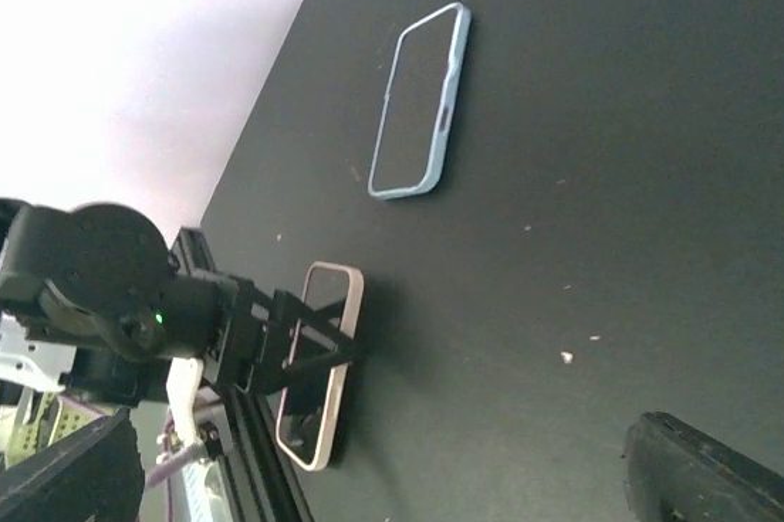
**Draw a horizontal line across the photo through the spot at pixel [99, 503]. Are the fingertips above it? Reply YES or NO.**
YES

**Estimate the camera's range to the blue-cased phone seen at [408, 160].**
41.7 centimetres

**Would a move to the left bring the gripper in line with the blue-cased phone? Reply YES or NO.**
NO

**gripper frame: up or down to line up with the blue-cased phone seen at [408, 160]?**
down

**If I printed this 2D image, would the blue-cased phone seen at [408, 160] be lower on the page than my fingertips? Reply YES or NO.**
NO

